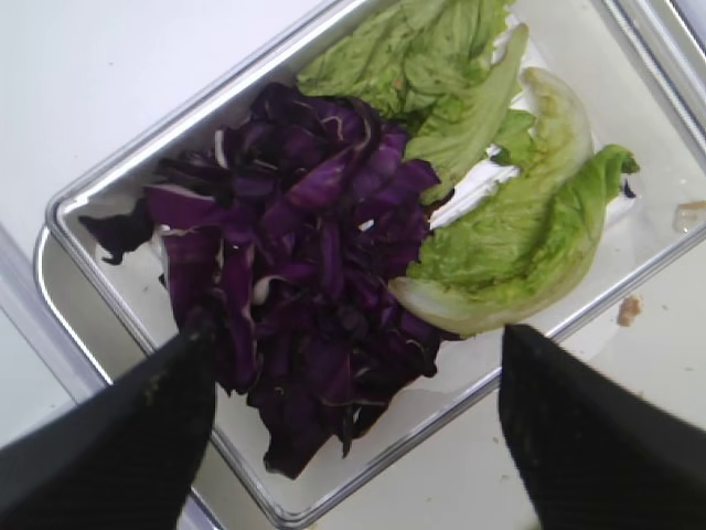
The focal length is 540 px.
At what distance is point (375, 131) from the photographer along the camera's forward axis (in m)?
0.200

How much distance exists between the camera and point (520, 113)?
8.61 inches

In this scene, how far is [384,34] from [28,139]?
0.149 m

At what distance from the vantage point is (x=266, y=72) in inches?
7.38

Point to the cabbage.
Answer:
(297, 265)

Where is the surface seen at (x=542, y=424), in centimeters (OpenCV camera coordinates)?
(3.4, 3.3, 9.8)

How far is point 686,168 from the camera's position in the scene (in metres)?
0.227

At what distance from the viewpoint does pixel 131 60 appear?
22.0 centimetres

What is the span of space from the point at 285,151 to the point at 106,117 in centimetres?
8.0

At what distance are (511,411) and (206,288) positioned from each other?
0.405 ft

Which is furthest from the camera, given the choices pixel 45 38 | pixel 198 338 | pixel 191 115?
pixel 45 38

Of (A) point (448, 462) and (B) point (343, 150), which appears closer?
(B) point (343, 150)

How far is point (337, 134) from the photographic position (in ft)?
0.666

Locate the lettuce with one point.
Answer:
(496, 221)

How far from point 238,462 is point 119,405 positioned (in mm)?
155

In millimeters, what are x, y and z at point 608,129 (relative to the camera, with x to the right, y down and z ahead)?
(103, -44, 220)

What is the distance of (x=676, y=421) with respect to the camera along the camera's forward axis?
0.078 metres

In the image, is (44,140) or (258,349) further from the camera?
(44,140)

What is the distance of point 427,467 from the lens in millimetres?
231
